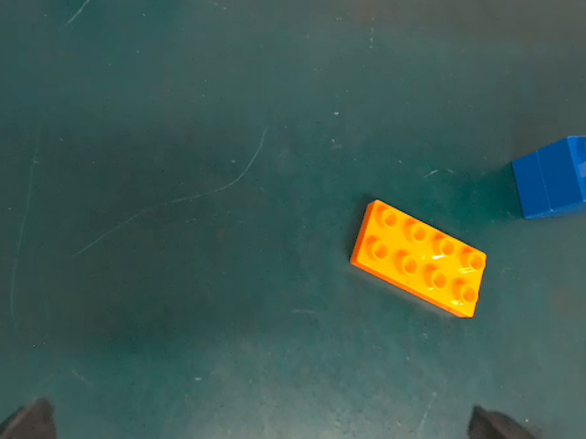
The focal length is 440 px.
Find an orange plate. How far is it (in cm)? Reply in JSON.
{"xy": [403, 249], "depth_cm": 21.2}
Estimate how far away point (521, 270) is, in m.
0.230
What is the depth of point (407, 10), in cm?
25.8
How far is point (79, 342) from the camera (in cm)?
18.3
